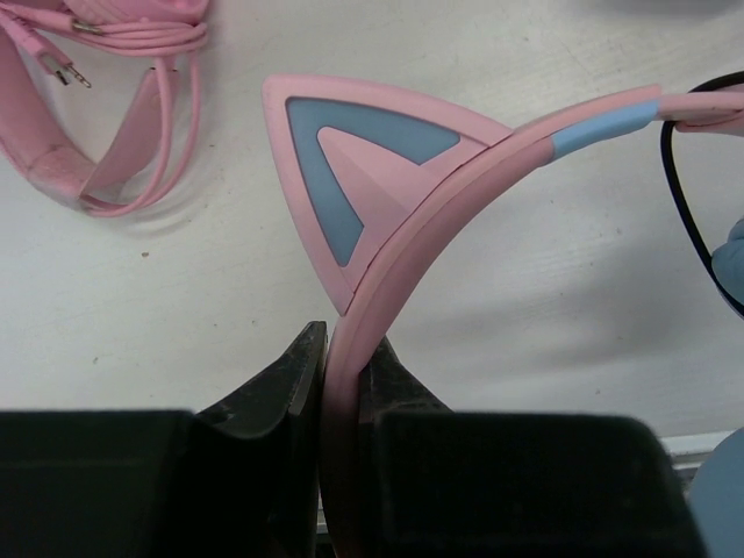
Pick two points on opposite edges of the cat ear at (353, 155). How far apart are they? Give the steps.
Physical span ≈ 4.1 cm
Endpoints: (270, 77), (413, 210)
Span in pixels = √((413 − 270)² + (210 − 77)²) = 195 px
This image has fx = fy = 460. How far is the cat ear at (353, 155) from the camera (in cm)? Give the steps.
Distance = focal length × physical span / span in pixels = 460 × 4.1 / 195 = 9.7 cm
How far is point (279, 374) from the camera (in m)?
0.099
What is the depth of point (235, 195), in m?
0.326
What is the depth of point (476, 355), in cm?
30.5
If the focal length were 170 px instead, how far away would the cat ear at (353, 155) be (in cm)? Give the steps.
Distance = focal length × physical span / span in pixels = 170 × 4.1 / 195 = 3.6 cm
